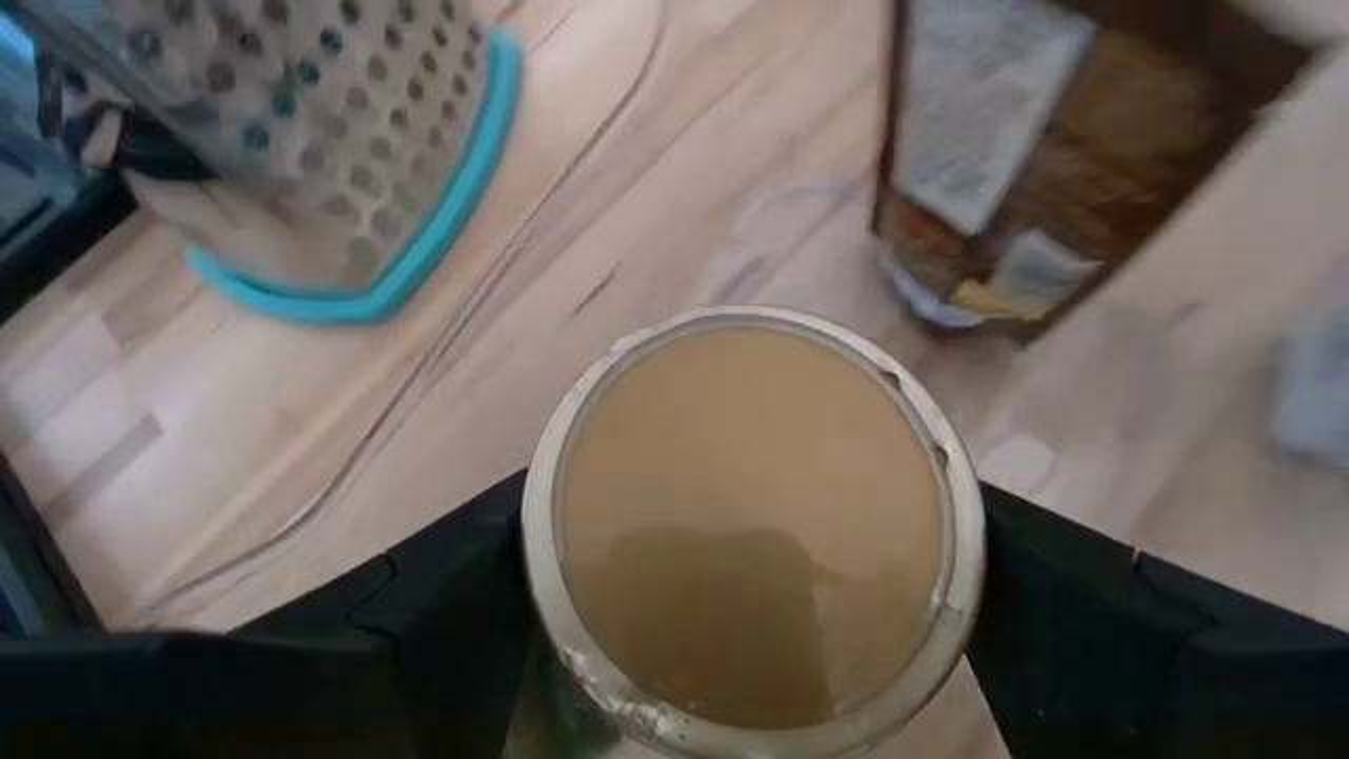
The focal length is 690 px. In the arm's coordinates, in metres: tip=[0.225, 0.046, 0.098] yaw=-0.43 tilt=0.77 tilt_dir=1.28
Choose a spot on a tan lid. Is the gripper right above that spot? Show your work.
Tan lid: at (751, 507)
Where the gripper would land: (743, 504)
Error right in the image ≈ 0.002 m
Error up in the image ≈ -0.006 m
Image right, in the arm's axes = (cos(yaw), sin(yaw)) = (cos(-0.43), sin(-0.43)) = (0.909, -0.417)
Image up, in the arm's axes = (-sin(yaw), cos(yaw)) = (0.417, 0.909)
Move = error right * image right + error up * image up = 0.002 * (0.909, -0.417) + (-0.006) * (0.417, 0.909) = (-0.001, -0.006) m
Target = tip + move = (0.225, 0.046) + (-0.001, -0.006) = (0.224, 0.040) m
Distance to move = sqrt((-0.001)^2 + (-0.006)^2) = 0.006 m
Lined up (within 0.02 m)? 0.006 < 0.02, so yes
